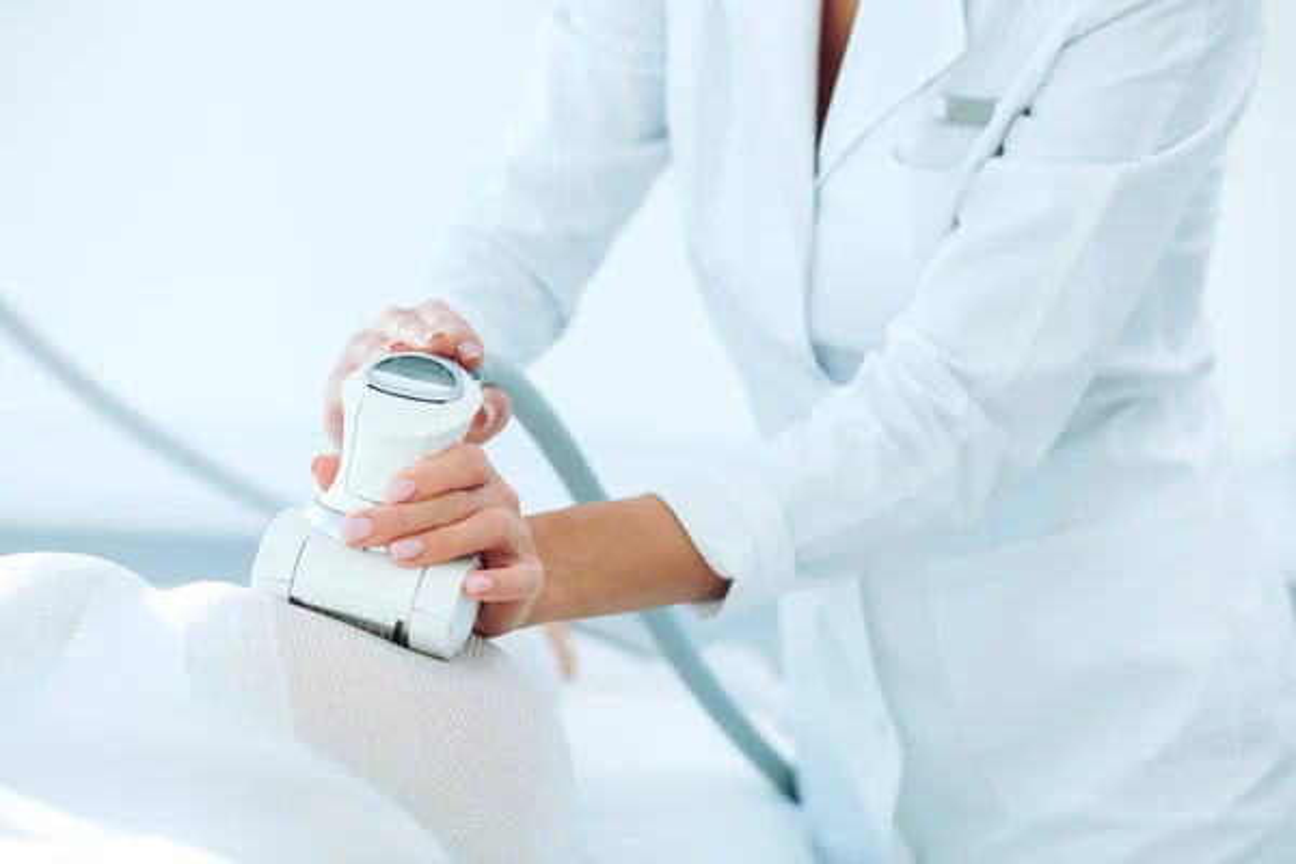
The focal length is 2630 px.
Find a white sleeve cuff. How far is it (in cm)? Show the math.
Position in the image: (735, 536)
Edges: (696, 474), (772, 599)
Apparent span = √((772 − 696)² + (599 − 474)²) = 146 px
True span ≈ 8.1 cm
Depth = focal length × true span ÷ apparent span = 2630 × 8.1 ÷ 146 = 145.9 cm
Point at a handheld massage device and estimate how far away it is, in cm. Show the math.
Position in the image: (370, 461)
Edges: (357, 625), (411, 355)
Apparent span = √((411 − 357)² + (625 − 355)²) = 275 px
True span ≈ 13.4 cm
Depth = focal length × true span ÷ apparent span = 2630 × 13.4 ÷ 275 = 128.2 cm
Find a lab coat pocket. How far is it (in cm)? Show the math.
Position in the image: (1087, 651)
Edges: (955, 711), (1225, 584)
Apparent span = √((1225 − 955)² + (711 − 584)²) = 298 px
True span ≈ 18.4 cm
Depth = focal length × true span ÷ apparent span = 2630 × 18.4 ÷ 298 = 162.4 cm
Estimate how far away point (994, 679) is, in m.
1.64
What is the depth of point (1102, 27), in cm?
147.4
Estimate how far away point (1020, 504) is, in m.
1.64
